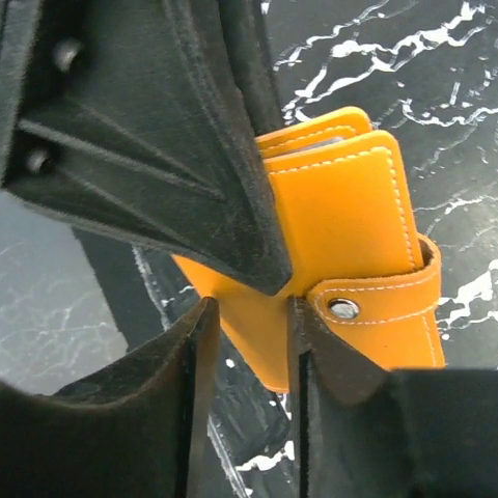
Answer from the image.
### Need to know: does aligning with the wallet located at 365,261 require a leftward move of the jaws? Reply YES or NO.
NO

